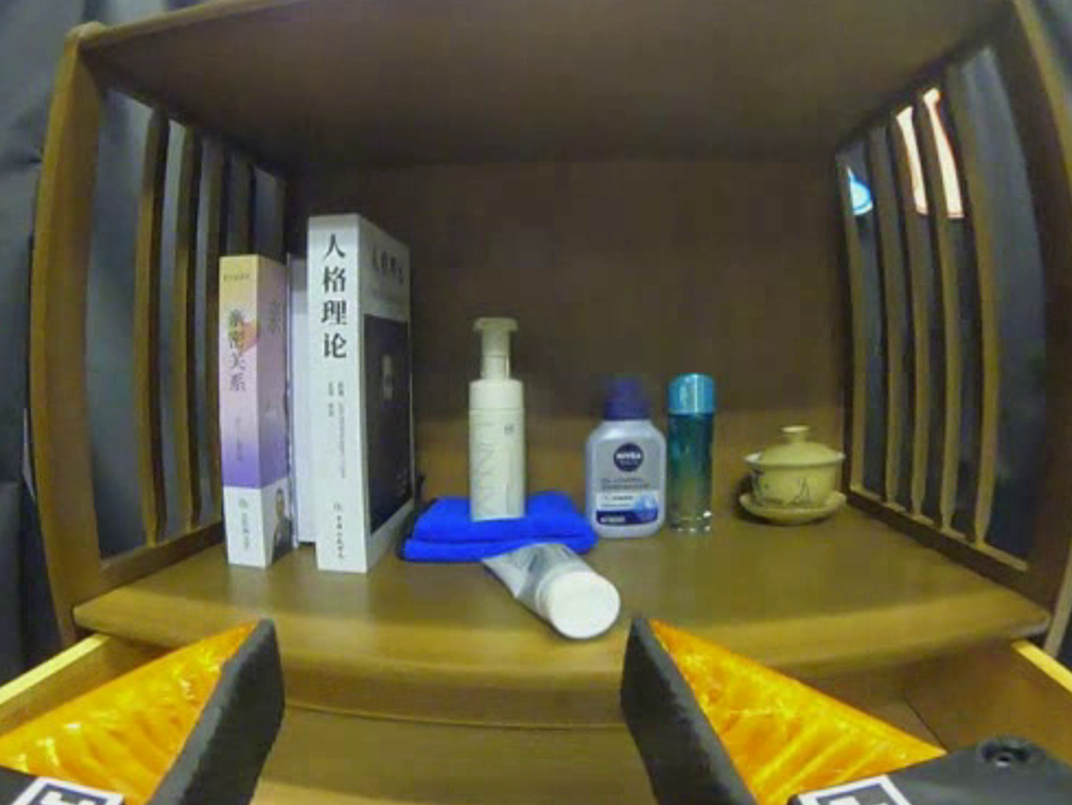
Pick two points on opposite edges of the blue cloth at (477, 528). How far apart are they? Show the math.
Actual size ≈ 12.5 cm
Opposite edges: (407, 533), (587, 521)
Size in pixels = √((587 − 407)² + (533 − 521)²) = 180 px
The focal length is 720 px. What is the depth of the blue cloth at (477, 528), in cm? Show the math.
Depth = focal length × actual size ÷ size in pixels = 720 × 12.5 ÷ 180 = 50.0 cm
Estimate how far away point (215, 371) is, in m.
0.51
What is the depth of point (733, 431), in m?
0.61
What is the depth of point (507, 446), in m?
0.54
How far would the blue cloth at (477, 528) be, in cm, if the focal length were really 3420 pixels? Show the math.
Depth = focal length × actual size ÷ size in pixels = 3420 × 12.5 ÷ 180 = 237.5 cm
